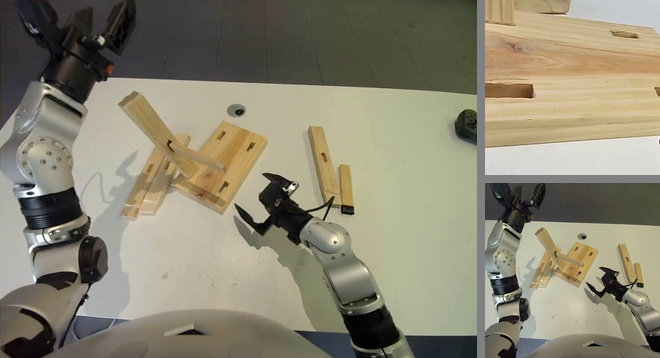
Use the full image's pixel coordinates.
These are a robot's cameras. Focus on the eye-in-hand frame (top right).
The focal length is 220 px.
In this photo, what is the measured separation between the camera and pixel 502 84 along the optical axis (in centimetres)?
14.4

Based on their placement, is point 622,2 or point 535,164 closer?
point 535,164

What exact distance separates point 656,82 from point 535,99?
0.111 meters

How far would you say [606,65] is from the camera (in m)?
0.196

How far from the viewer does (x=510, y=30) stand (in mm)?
193

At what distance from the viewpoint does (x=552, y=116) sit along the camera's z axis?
0.444 feet

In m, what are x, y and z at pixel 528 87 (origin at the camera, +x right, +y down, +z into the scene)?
(-0.030, 0.000, 0.152)

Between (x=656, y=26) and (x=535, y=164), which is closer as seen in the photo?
(x=535, y=164)

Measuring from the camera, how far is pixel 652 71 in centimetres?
21.1

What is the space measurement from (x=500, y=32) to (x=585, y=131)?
0.347ft

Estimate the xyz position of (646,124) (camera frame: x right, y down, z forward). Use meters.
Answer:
(0.056, 0.029, 0.173)

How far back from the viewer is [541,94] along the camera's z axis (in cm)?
14.7

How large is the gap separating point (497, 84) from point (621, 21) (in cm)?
25.1

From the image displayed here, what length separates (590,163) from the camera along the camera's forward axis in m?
0.148

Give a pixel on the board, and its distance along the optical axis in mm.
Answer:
(562, 80), 164 mm

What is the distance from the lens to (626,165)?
0.516 feet

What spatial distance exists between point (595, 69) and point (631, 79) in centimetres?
3.1

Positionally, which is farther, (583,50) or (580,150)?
(583,50)
